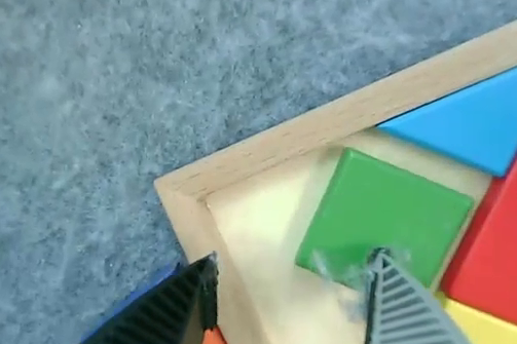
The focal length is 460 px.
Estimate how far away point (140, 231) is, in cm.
14.1
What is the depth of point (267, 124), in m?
0.130
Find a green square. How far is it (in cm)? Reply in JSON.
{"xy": [385, 215], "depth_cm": 12.2}
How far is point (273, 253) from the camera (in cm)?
13.4
